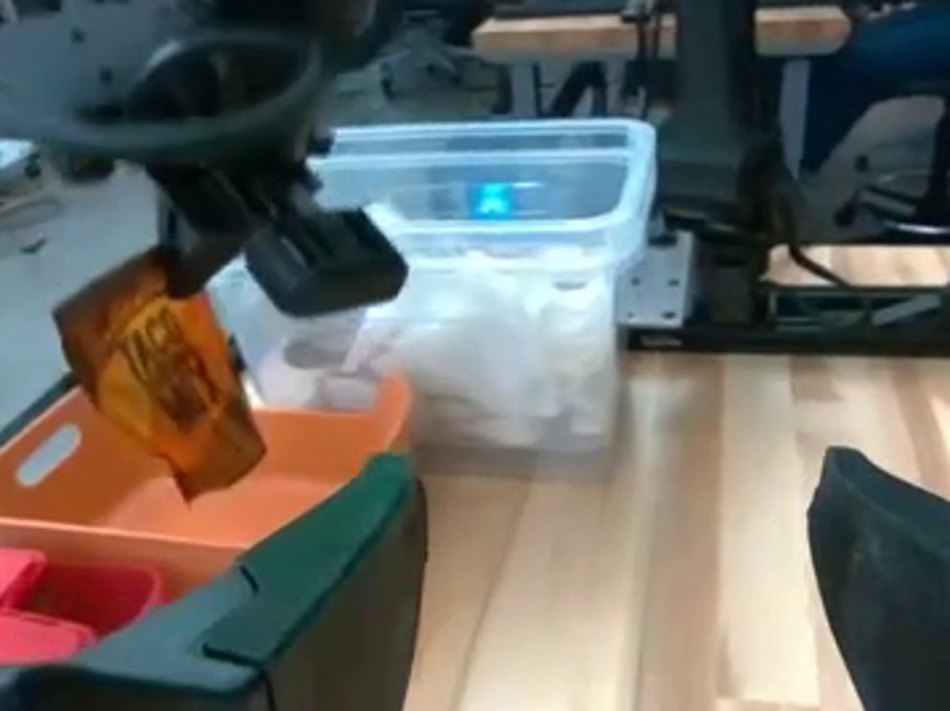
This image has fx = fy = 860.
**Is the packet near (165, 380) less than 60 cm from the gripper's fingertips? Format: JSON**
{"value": true}

